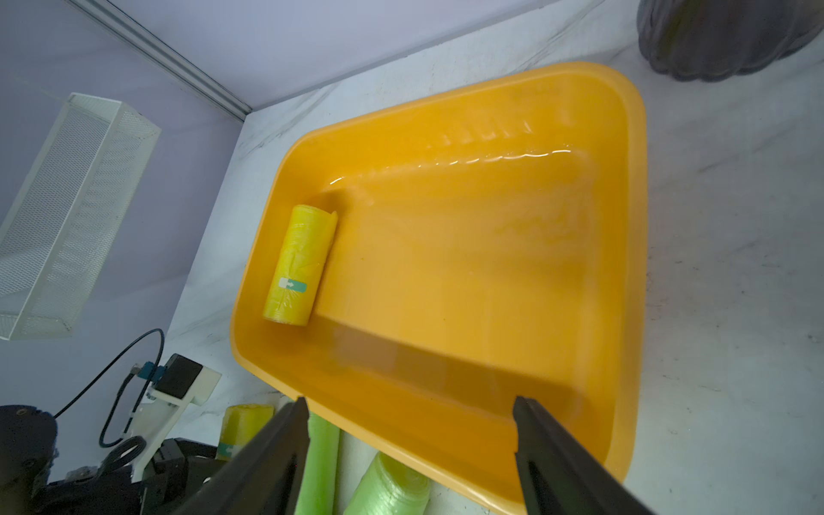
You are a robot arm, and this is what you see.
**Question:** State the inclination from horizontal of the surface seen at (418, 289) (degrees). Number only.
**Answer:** 0

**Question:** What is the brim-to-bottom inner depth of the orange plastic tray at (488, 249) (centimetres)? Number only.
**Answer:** 7

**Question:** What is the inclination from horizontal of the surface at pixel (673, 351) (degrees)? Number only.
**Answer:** 0

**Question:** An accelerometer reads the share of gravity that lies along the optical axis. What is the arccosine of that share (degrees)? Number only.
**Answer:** 36

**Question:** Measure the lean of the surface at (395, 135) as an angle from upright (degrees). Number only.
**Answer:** 9

